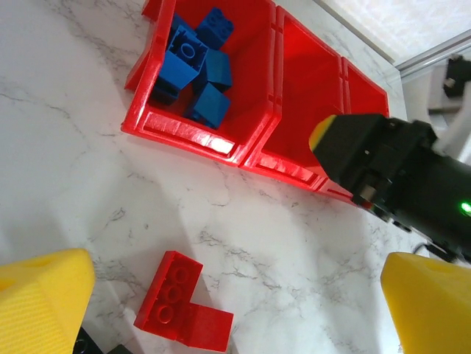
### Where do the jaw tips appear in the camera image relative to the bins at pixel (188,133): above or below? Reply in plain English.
In the camera image, the jaw tips are below the bins at pixel (188,133).

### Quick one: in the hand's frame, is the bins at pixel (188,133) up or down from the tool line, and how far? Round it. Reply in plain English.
Move the gripper 2 cm down.

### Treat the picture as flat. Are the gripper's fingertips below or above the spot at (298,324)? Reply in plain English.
In the picture, the gripper's fingertips are above the spot at (298,324).

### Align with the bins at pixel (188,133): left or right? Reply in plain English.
From what I can see, left.

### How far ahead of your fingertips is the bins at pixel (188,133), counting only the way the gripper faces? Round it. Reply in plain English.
About 18 cm.

